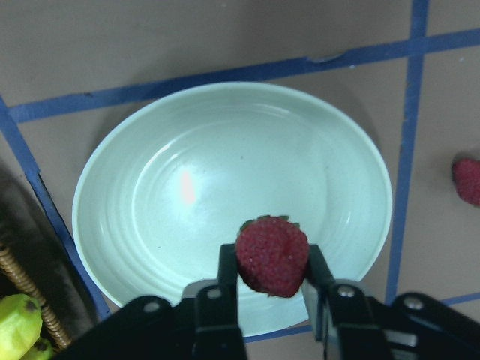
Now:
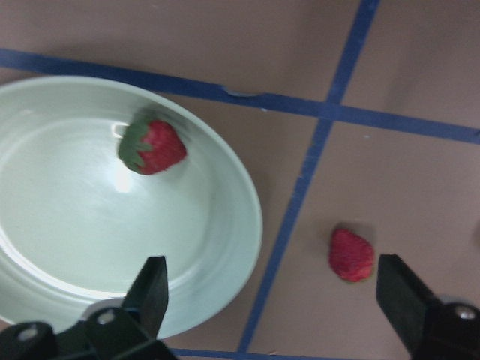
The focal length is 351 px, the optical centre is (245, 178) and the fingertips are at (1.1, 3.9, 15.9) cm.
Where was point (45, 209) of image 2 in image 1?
[177, 224]
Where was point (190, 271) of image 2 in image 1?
[323, 243]
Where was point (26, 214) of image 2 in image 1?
[163, 233]
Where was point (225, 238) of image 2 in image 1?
[350, 202]
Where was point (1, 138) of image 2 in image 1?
[129, 171]
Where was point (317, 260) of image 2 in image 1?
[445, 196]
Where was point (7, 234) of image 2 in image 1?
[152, 255]
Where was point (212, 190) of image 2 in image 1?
[325, 160]
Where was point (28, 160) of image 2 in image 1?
[154, 185]
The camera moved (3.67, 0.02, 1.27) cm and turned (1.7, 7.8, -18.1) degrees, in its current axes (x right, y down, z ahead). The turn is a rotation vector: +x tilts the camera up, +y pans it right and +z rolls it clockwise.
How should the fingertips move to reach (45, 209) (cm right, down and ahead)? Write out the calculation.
Match in image 1: (177, 224)
Lens distortion: small
Corrected for the turn = (177, 224) rotated by (-1.7, -7.8, 18.1) degrees = (113, 204)
Parallax in x = 113 - 45 = 68 px
Pixels from centre = 113 - 245 = -132 px
Depth = (focal length * move right - pixels from centre * move ahead) / parallax = (351 * 3.67 - (-132) * 1.27) / 68 = (1288.17 - (-167.64)) / 68 = 1455.81 / 68 = 21.4 cm
Right of the camera = (x - centre x) * depth / focal length = (45 - 245) * 21.4 / 351 = -12.2 cm
Down from the camera = (y - centre y) * depth / focal length = (209 - 178) * 21.4 / 351 = 1.9 cm
Offset = (right, down, depth) - fingertips = (-12.2, 1.9, 21.4) - (1.1, 3.9, 15.9) = (-13.3, -2.0, 5.5) cm
If I closed now, would that point be between the fingertips? no
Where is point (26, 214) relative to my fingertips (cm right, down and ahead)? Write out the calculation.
Match in image 1: (163, 233)
Lens distortion: small
Corrected for the turn = (163, 233) rotated by (-1.7, -7.8, 18.1) degrees = (95, 209)
Parallax in x = 95 - 26 = 69 px
Pixels from centre = 95 - 245 = -150 px
Depth = (focal length * move right - pixels from centre * move ahead) / parallax = (351 * 3.67 - (-150) * 1.27) / 69 = (1288.17 - (-190.5)) / 69 = 1478.67 / 69 = 21.4 cm
Right of the camera = (x - centre x) * depth / focal length = (26 - 245) * 21.4 / 351 = -13.4 cm
Down from the camera = (y - centre y) * depth / focal length = (214 - 178) * 21.4 / 351 = 2.2 cm
Offset = (right, down, depth) - fingertips = (-13.4, 2.2, 21.4) - (1.1, 3.9, 15.9) = (-14.5, -1.7, 5.5) cm
If I closed now, would that point be between the fingertips? no
